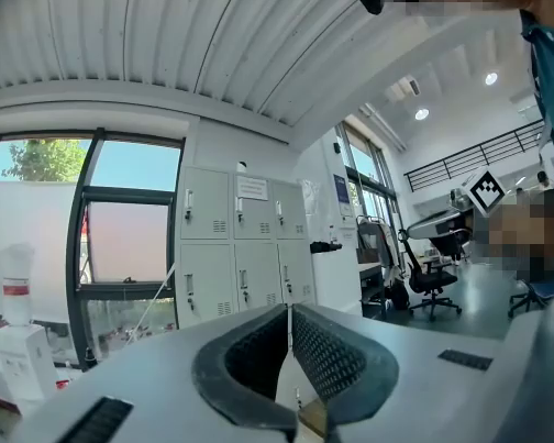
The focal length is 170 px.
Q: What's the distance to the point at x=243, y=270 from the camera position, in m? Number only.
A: 0.962
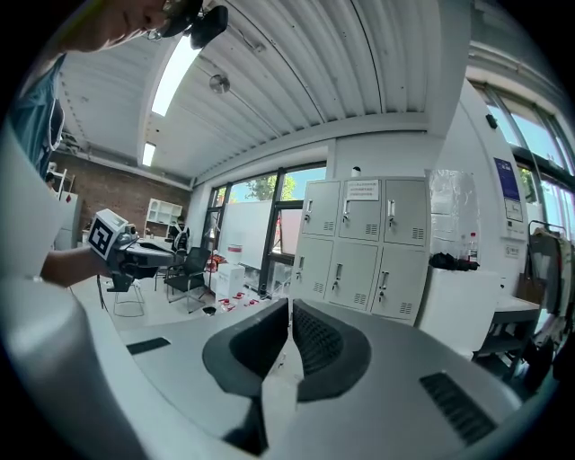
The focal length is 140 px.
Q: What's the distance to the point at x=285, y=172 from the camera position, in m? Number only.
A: 2.382
